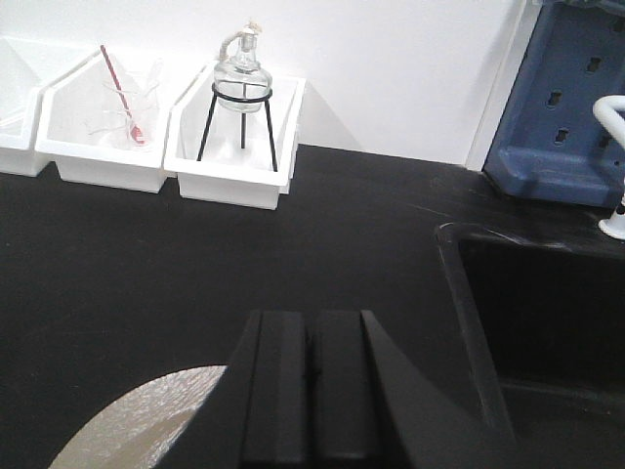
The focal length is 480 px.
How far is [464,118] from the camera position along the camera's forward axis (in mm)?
781

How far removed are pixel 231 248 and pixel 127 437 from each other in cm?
26.7

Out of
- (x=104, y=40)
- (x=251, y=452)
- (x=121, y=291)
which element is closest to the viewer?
(x=251, y=452)

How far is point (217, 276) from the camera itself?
1.745 feet

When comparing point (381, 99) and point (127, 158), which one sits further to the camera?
point (381, 99)

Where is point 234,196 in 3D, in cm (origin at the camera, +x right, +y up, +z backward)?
(-10.1, 3.1, -63.6)

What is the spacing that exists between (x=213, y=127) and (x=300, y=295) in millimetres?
310

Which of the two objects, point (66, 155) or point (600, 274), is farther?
point (600, 274)

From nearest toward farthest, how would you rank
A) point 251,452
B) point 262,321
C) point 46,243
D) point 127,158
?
1. point 251,452
2. point 262,321
3. point 46,243
4. point 127,158

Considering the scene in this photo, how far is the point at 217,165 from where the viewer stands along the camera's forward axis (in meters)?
0.601

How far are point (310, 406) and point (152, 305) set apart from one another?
1.423 feet

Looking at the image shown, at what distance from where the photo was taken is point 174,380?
1.196 ft

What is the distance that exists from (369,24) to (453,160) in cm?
26.5

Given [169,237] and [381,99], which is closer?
[169,237]

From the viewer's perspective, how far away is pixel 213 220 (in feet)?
2.013

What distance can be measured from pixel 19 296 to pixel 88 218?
0.447 ft

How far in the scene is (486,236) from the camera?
25.97 inches

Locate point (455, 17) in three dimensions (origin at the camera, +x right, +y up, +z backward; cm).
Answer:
(20.5, 29.1, -69.8)

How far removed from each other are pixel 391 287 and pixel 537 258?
0.246 metres

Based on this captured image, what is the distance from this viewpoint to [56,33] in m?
0.746

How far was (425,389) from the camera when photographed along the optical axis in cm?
8.6

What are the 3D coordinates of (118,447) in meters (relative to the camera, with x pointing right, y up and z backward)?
(-0.128, -0.151, -0.327)

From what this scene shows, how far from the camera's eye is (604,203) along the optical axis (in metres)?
0.725
